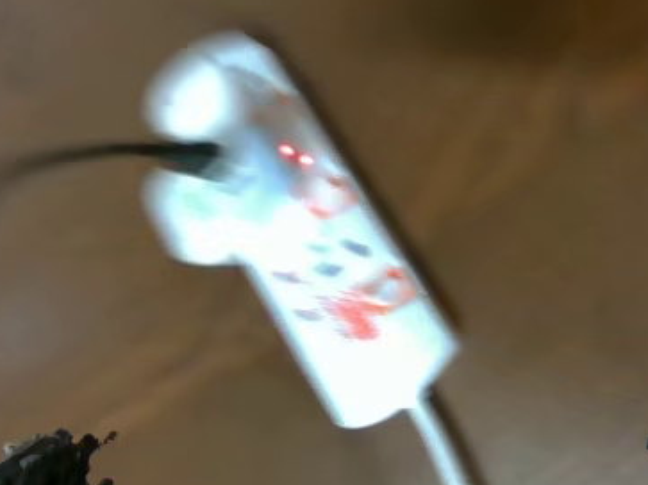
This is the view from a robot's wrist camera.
I'm wondering how far pixel <472, 109> is from pixel <68, 453>. Give it in centimetres. Round it. 24
What's the depth of pixel <472, 109> in this frame, in centimetres? Round it. 28
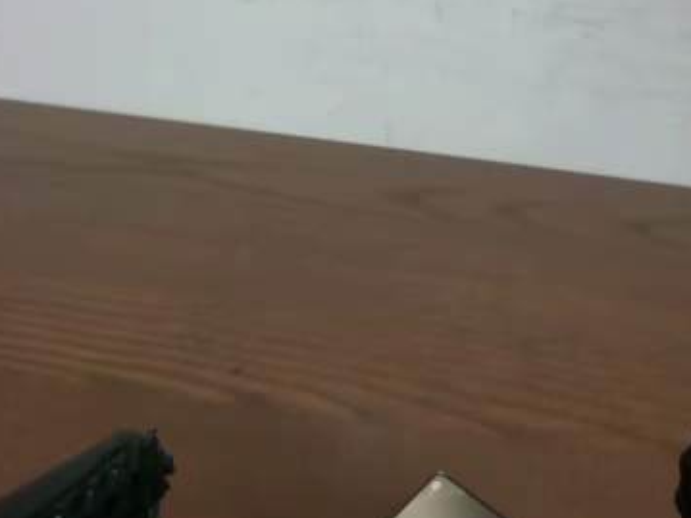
I'm wondering how far pixel <127, 10> is from pixel <526, 218>. Give it in centimetres. Round it. 42
What's the depth of pixel <545, 253> in this frame, in centimetres? Round it. 45
